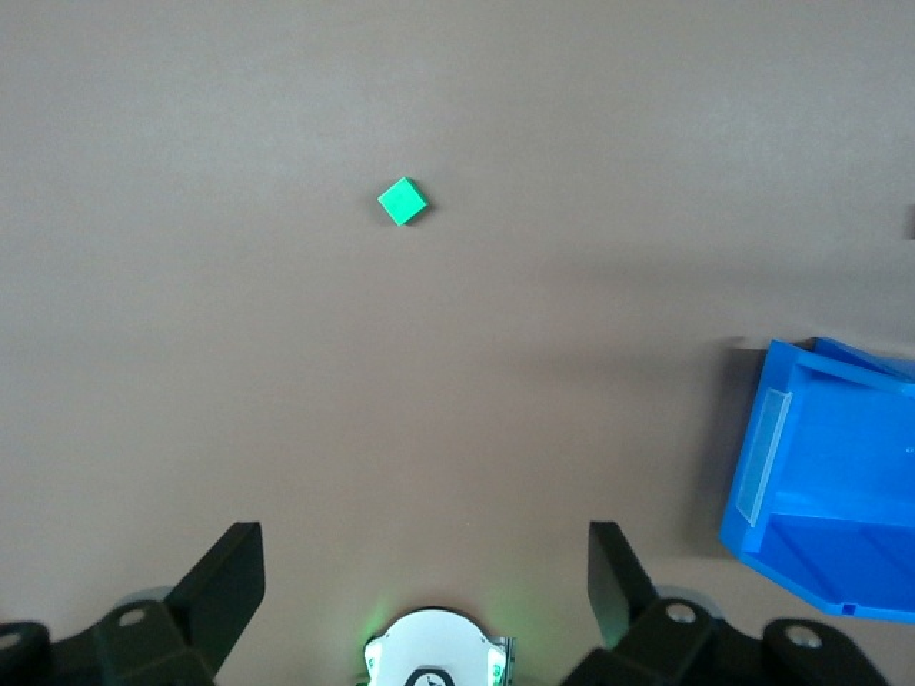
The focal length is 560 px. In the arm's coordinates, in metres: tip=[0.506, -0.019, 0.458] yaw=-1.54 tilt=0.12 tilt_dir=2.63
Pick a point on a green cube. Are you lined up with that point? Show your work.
Green cube: at (402, 200)
Going straight down, the gripper lands at: (478, 325)
Error right in the image ≈ -0.074 m
Error up in the image ≈ 0.133 m
Image right, in the arm's axes = (cos(yaw), sin(yaw)) = (cos(-1.54), sin(-1.54)) = (0.031, -1.000)
Image up, in the arm's axes = (-sin(yaw), cos(yaw)) = (1.000, 0.031)
Move = error right · image right + error up · image up = -0.074 · (0.031, -1.000) + 0.133 · (1.000, 0.031) = (0.131, 0.078) m
New position = tip + move = (0.506, -0.019) + (0.131, 0.078) = (0.637, 0.059) m
Length of the move = √(0.131² + 0.078²) = 0.152 m
Lined up (within 0.02 m)? 0.152 ≥ 0.02, so no
